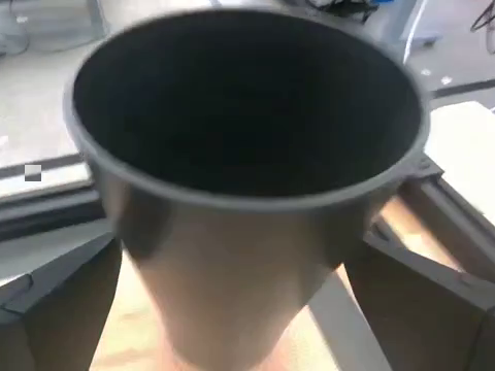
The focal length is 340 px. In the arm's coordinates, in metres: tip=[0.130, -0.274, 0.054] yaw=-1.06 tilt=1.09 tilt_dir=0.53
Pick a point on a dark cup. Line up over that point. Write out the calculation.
Dark cup: pixel (237, 155)
Going straight down, the gripper lands at: (230, 322)
Gap right in the image ≈ 0.003 m
Gap up in the image ≈ 0.040 m
Image right, in the arm's axes = (cos(yaw), sin(yaw)) = (cos(-1.06), sin(-1.06)) = (0.489, -0.872)
Image up, in the arm's axes = (-sin(yaw), cos(yaw)) = (0.872, 0.489)
Move = gap right · image right + gap up · image up = 0.003 · (0.489, -0.872) + 0.040 · (0.872, 0.489) = (0.036, 0.017) m
Target = tip + move = (0.130, -0.274) + (0.036, 0.017) = (0.166, -0.257) m
Length of the move = √(0.036² + 0.017²) = 0.040 m
Lined up before the move (within 0.02 m)? 0.040 ≥ 0.02, so no
